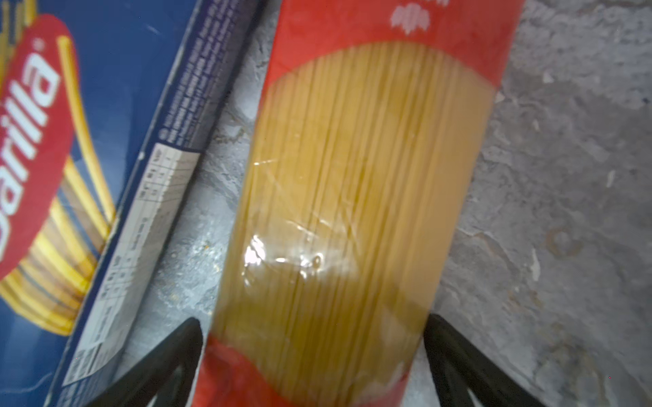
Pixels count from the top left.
Q1. How far do I shift left or right to line up with the spaghetti box seen at 116,72 (metres)? No need to be exact.
A1. Left 0.06m

Q2. My hand camera: how far up or down to the spaghetti box seen at 116,72 from my aim (metres)? No need to be exact.
A2. Up 0.09m

